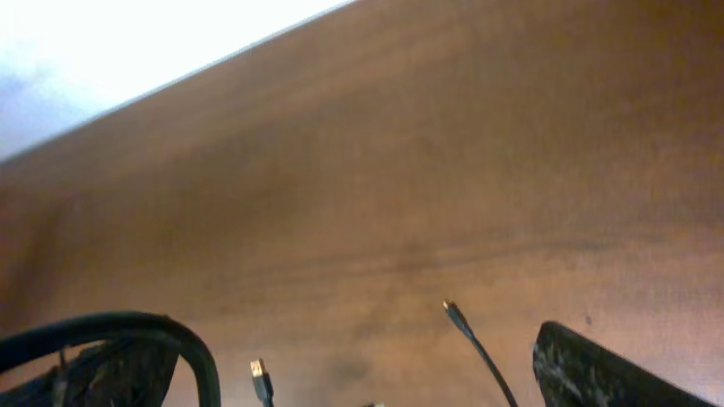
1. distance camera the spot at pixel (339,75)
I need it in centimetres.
Depth: 52.8cm.
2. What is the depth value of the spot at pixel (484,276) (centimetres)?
The depth is 39.3cm.
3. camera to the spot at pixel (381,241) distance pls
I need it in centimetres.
Approximately 44.6cm.
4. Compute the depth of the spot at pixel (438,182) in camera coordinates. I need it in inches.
I'd say 17.2in.
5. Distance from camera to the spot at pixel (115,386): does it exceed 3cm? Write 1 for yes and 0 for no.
1
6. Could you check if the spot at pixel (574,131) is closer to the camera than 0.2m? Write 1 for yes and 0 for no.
0
